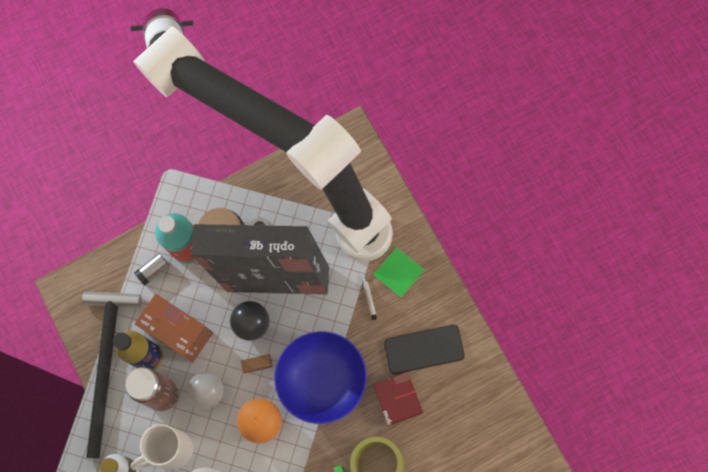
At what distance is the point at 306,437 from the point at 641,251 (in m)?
1.260

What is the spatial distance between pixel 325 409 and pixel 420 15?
1.481 m

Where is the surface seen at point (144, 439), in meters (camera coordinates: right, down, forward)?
(-0.376, 0.364, 2.161)

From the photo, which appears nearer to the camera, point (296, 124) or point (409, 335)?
point (296, 124)

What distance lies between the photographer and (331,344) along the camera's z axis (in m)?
2.235

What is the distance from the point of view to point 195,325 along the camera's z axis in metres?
2.228

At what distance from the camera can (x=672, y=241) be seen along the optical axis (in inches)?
122.34

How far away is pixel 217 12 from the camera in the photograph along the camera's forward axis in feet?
11.215

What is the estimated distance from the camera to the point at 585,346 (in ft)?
10.044

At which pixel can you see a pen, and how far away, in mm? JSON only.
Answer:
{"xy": [369, 299], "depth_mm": 2266}

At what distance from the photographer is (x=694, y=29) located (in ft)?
10.662

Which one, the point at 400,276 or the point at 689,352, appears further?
the point at 689,352

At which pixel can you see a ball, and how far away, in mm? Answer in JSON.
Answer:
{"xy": [249, 321], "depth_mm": 2214}

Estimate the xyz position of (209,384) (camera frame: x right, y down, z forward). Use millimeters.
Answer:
(-264, 271, 2202)

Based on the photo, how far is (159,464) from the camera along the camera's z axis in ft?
7.010

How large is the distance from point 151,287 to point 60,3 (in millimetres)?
1459

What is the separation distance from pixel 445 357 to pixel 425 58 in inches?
51.18

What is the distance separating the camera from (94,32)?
3445 mm
